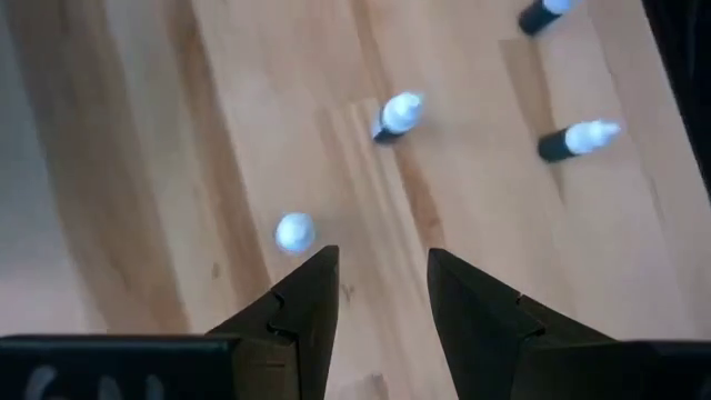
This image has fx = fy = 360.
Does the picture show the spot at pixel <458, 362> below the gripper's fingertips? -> yes
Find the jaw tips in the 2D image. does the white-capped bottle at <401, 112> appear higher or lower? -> higher
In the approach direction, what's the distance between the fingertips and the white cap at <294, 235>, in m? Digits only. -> 0.047
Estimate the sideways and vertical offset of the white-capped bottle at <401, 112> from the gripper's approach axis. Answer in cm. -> right 1.1, up 3.7
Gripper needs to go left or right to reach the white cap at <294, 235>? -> left
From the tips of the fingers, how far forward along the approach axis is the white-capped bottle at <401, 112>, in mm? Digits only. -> 82
